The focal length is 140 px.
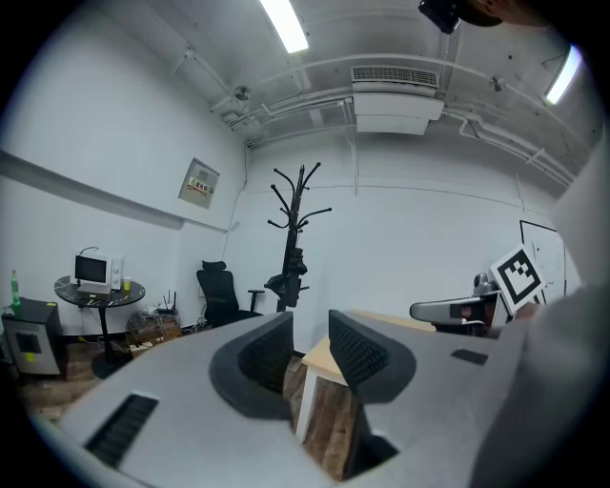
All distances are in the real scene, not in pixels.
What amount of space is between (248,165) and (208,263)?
1704 millimetres

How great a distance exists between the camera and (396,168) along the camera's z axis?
1.43 metres

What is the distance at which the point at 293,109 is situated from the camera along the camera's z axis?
1476 millimetres

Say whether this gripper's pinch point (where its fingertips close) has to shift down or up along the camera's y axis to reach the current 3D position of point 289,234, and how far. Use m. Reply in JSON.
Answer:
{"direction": "up", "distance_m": 0.092}

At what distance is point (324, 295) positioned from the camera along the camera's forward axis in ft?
4.89

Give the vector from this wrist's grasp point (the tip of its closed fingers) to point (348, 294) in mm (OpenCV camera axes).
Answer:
(418, 487, 1305)

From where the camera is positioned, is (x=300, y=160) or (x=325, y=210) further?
(x=300, y=160)

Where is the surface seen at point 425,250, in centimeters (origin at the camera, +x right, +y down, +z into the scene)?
(120.0, 8.1, 121.9)

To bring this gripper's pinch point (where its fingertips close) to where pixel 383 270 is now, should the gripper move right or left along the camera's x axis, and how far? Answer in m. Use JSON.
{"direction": "right", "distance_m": 0.760}

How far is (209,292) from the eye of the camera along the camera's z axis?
1.41 m

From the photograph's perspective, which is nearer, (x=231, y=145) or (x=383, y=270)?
(x=383, y=270)

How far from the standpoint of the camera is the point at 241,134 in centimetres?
190.9

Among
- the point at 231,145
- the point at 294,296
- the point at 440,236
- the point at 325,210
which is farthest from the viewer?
the point at 231,145

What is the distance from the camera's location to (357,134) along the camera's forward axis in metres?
1.63

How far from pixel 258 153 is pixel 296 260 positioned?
7.576 ft

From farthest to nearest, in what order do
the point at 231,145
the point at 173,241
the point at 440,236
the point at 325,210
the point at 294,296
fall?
the point at 231,145 → the point at 173,241 → the point at 440,236 → the point at 325,210 → the point at 294,296

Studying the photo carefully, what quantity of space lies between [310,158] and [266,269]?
159.4cm

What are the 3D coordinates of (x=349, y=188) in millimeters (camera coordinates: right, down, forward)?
(491, -634, 1589)

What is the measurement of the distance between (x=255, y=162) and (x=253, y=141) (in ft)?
1.19

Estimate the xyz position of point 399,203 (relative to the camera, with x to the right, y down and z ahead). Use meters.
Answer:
(1.000, -0.420, 1.372)

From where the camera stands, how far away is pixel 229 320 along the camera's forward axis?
54.51 inches

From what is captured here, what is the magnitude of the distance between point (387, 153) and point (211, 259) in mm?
2684

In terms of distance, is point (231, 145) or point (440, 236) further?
point (231, 145)

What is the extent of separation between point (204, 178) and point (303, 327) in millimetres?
2228

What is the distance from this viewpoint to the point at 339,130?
1709 mm

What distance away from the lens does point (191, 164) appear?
1.33 metres

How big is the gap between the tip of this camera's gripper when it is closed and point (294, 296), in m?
0.59
